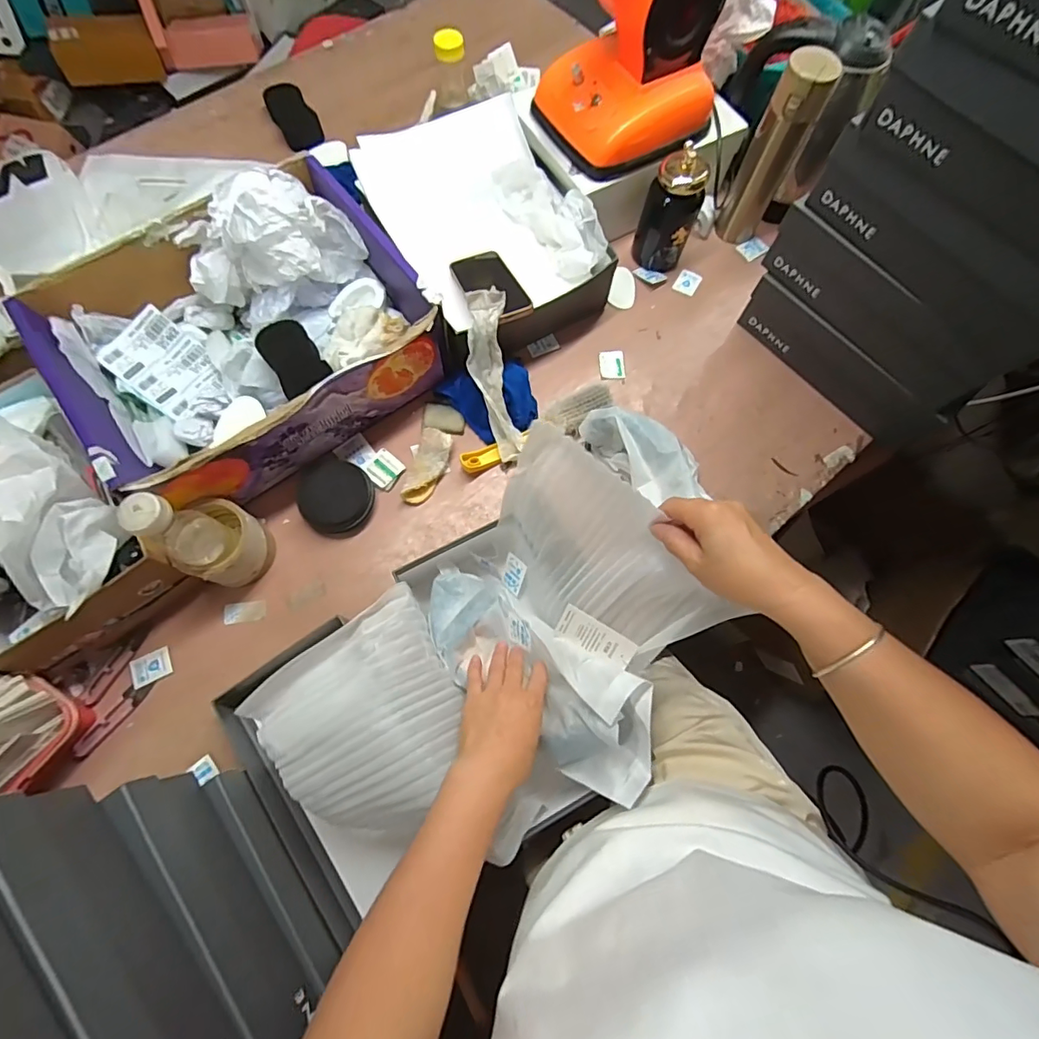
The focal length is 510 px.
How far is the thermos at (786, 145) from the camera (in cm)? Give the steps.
Edge pixels: (824, 48), (732, 244)
Real size across the line of sight ~ 30.6 cm
Size in pixels = sqrt((824 - 732)**2 + (244 - 48)**2) = 217 px
Distance from the camera = focal length * real size / size in pixels = 510 * 30.6 / 217 = 71.9 cm
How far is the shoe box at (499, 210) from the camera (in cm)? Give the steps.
Edge pixels: (438, 117), (543, 338)
Real size across the line of sight ~ 34.6 cm
Size in pixels = sqrt((543 - 438)**2 + (338 - 117)**2) = 245 px
Distance from the camera = focal length * real size / size in pixels = 510 * 34.6 / 245 = 72.0 cm
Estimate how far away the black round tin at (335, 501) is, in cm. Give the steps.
Edge pixels: (334, 454), (334, 538)
Real size across the line of sight ~ 10.6 cm
Size in pixels = 538 - 454 = 84 px
Distance from the camera = focal length * real size / size in pixels = 510 * 10.6 / 84 = 64.4 cm
